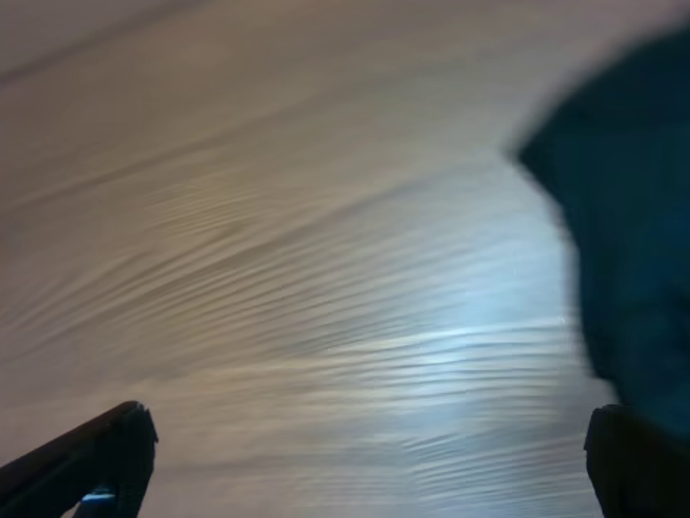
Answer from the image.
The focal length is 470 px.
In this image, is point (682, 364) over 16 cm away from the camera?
yes

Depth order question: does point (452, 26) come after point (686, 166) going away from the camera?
yes

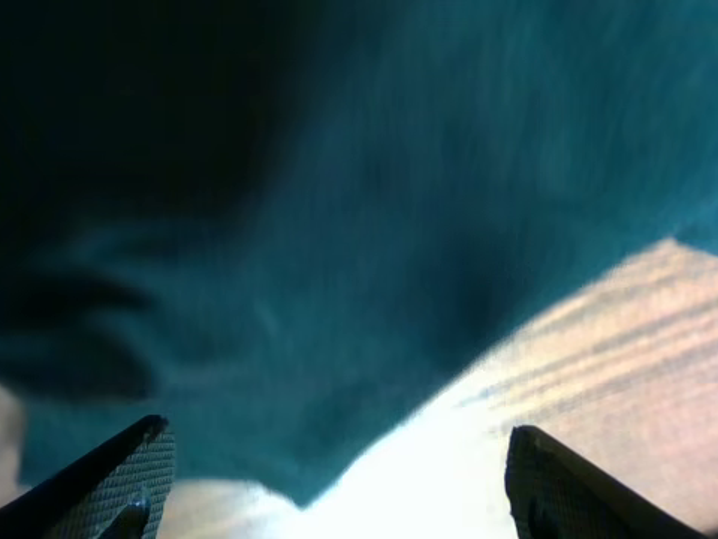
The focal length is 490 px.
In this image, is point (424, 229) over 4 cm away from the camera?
yes

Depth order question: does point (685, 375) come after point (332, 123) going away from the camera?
yes

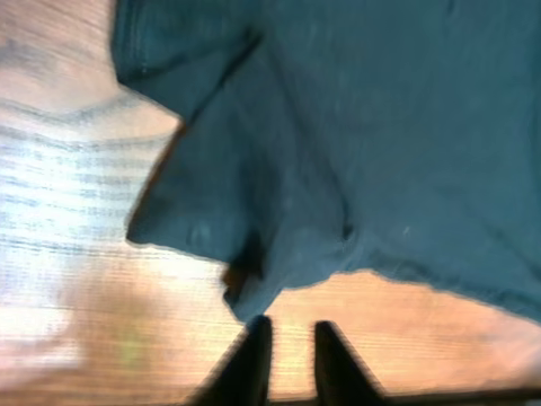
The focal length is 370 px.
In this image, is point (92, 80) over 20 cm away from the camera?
no

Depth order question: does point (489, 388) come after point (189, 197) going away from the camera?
yes

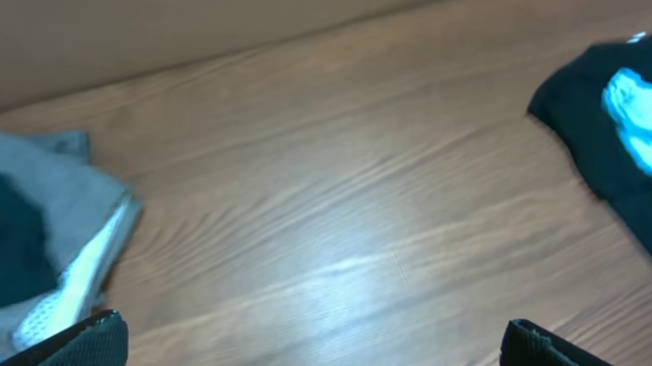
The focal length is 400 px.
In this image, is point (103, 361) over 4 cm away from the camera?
yes

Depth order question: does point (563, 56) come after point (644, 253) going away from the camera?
yes

